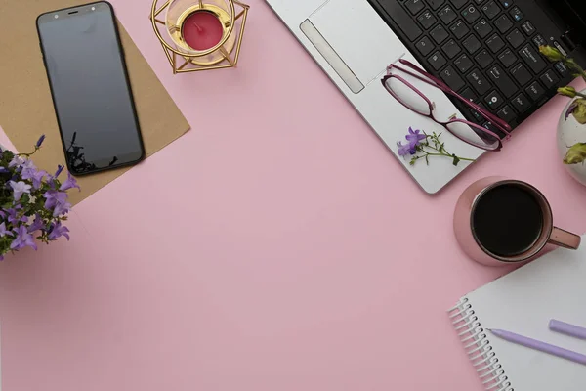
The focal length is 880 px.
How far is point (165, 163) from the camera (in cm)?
86.5
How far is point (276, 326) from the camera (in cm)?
86.0
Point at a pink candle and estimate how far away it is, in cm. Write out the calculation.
Position in the image: (202, 30)
Endpoints: (183, 31), (223, 29)
Size in pixels = √((223 − 183)² + (31 − 29)²) = 40 px
True size ≈ 3.8 cm
Distance from the camera = focal length × true size / size in pixels = 880 × 3.8 / 40 = 83.6 cm
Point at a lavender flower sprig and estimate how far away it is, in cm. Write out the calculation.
Position in the image: (426, 148)
Endpoints: (397, 143), (474, 159)
Size in pixels = √((474 − 397)² + (159 − 143)²) = 79 px
True size ≈ 7.5 cm
Distance from the camera = focal length × true size / size in pixels = 880 × 7.5 / 79 = 83.5 cm
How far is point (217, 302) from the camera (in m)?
0.863
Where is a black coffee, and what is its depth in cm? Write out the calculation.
Position in the image: (507, 220)
Endpoints: (496, 254), (519, 186)
Size in pixels = √((519 − 496)² + (254 − 186)²) = 72 px
True size ≈ 6.6 cm
Distance from the camera = focal length × true size / size in pixels = 880 × 6.6 / 72 = 80.7 cm
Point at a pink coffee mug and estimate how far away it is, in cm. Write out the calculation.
Position in the image: (481, 249)
Endpoints: (454, 214), (579, 239)
Size in pixels = √((579 − 454)² + (239 − 214)²) = 127 px
True size ≈ 11.6 cm
Distance from the camera = focal length × true size / size in pixels = 880 × 11.6 / 127 = 80.4 cm
